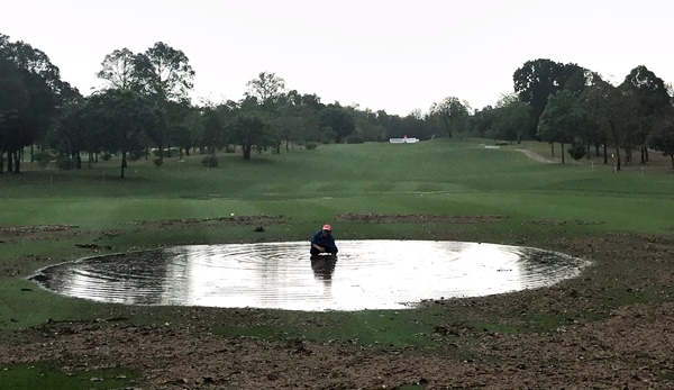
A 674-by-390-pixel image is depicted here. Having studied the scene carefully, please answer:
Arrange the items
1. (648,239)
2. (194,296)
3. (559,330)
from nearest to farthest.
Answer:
1. (559,330)
2. (194,296)
3. (648,239)

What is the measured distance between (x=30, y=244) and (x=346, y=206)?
18.8 m

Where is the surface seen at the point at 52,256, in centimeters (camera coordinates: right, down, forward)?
(-1025, 222, 2703)

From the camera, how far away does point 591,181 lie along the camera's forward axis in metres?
72.9

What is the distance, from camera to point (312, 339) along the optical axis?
563 inches

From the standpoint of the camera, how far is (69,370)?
11984 millimetres

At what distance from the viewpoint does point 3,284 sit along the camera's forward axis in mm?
20828

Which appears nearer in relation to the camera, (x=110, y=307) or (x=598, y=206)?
(x=110, y=307)

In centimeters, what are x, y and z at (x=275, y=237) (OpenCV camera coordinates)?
(-264, 184, 3241)

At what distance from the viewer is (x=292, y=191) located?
70250mm

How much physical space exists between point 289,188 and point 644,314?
59.6 m

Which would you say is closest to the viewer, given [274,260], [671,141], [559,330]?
[559,330]

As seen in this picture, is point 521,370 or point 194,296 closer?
point 521,370

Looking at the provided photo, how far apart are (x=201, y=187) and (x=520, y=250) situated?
5566cm

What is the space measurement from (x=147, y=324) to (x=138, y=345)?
6.71 feet

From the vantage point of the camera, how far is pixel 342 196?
188ft

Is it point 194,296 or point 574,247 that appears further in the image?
point 574,247

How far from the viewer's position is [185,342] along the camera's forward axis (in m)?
14.1

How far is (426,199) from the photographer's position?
155 feet

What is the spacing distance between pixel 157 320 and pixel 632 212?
30.5 metres

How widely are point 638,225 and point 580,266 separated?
12745 millimetres

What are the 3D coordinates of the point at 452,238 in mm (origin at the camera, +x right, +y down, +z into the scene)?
(4962, 1888, 32375)

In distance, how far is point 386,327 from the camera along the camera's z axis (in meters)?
15.2
